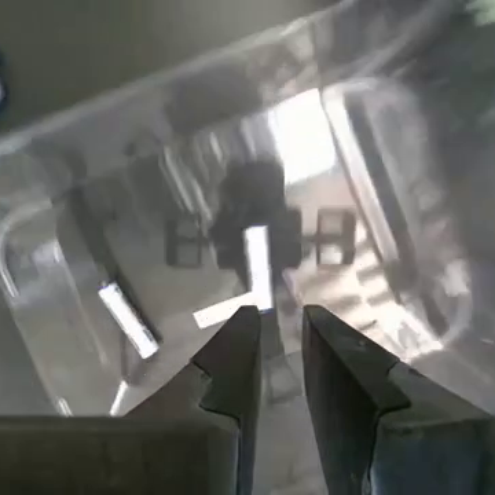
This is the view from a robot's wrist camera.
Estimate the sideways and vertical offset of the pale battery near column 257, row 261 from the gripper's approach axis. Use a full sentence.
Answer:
In the gripper frame, pointing the fingers straight at the pale battery near column 257, row 261 calls for a shift of 0.3cm right and 3.1cm down.
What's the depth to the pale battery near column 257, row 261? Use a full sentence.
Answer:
From the lens, the pale battery near column 257, row 261 is about 23.1cm away.
